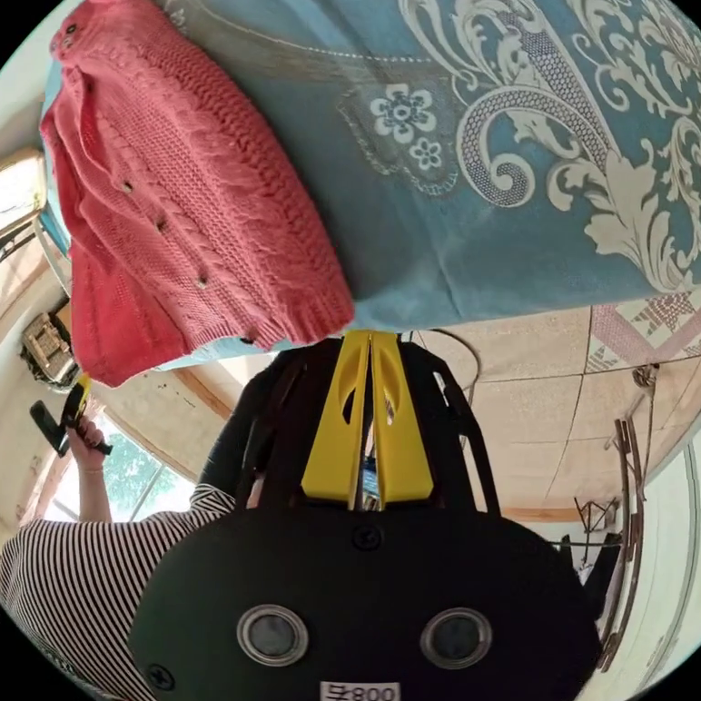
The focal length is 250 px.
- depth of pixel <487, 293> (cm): 14
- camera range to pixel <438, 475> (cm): 6
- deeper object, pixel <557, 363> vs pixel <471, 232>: pixel <557, 363>
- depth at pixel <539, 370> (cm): 73
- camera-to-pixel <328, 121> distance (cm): 11
